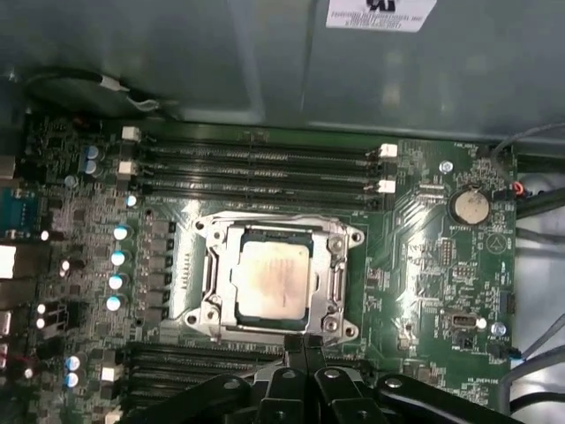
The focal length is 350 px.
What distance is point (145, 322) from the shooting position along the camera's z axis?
0.21 m

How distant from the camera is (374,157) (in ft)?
0.67

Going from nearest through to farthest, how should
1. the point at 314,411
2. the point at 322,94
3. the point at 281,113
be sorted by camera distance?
the point at 314,411, the point at 322,94, the point at 281,113

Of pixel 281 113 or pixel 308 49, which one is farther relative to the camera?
pixel 281 113

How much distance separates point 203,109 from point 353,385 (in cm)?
16.7

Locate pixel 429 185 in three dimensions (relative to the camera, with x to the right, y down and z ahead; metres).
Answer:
(0.090, -0.019, 0.211)

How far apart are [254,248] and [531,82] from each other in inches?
5.91

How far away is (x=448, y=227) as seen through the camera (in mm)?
210

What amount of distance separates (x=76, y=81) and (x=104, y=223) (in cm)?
8.2

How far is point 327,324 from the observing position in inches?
7.90

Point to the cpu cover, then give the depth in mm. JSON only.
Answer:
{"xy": [274, 231], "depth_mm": 209}

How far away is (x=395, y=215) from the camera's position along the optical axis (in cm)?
21.0

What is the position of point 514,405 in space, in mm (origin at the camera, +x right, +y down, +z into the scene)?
(139, 113, 206)

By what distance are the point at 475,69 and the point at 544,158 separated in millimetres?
135

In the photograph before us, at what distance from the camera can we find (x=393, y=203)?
0.21 m

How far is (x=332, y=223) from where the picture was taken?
0.682 feet

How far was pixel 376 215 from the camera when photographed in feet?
0.69

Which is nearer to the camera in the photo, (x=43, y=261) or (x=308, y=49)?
(x=308, y=49)
